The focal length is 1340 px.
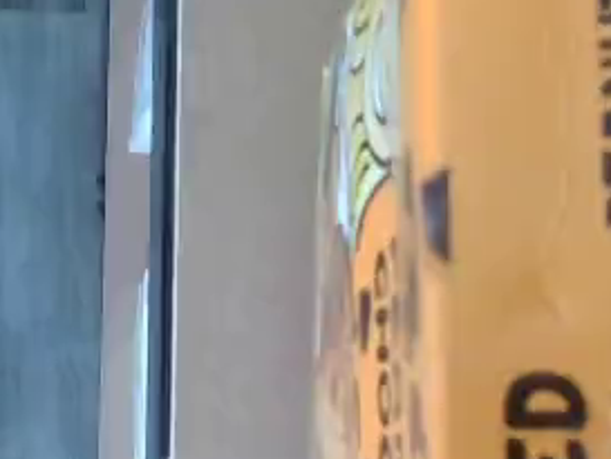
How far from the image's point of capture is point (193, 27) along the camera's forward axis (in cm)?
28.6

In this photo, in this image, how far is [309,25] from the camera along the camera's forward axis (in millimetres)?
289

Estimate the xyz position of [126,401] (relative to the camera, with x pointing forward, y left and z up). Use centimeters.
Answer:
(90.1, 11.9, -11.4)

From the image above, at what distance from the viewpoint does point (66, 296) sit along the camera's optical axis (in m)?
0.973

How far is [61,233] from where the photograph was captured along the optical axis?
977mm

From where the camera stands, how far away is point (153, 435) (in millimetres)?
293

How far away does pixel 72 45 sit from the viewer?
992 millimetres

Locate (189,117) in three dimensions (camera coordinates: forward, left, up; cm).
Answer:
(28.4, 2.5, 2.4)

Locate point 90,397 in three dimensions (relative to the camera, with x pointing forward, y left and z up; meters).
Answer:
(0.967, 0.153, -0.119)

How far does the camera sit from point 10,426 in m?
0.957

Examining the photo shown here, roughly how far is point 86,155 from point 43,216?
0.054 meters

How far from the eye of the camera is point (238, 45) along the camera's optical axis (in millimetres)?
287

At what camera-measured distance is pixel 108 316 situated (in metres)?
0.915
